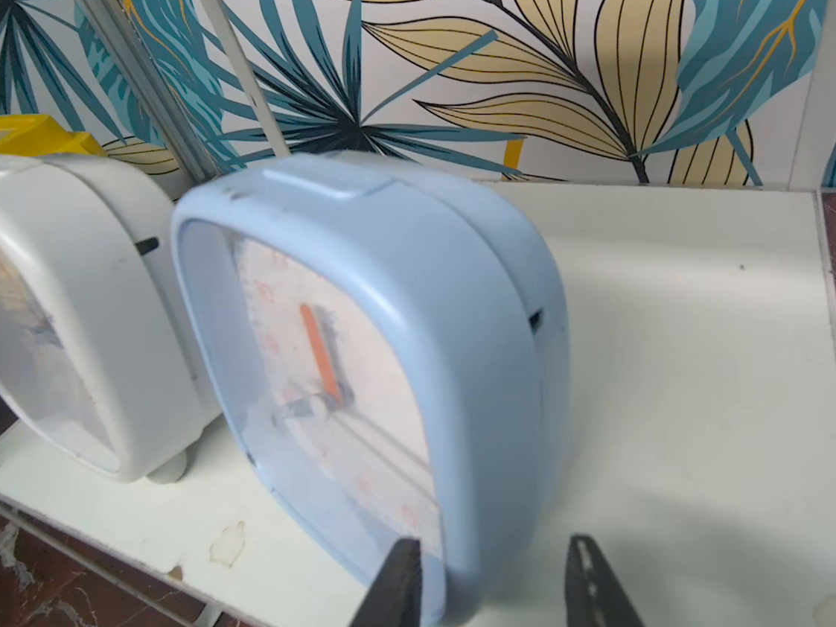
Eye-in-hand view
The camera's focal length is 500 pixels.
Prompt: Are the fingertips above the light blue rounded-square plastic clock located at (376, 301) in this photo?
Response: No.

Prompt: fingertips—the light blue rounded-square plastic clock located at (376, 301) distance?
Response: I estimate 55 mm.

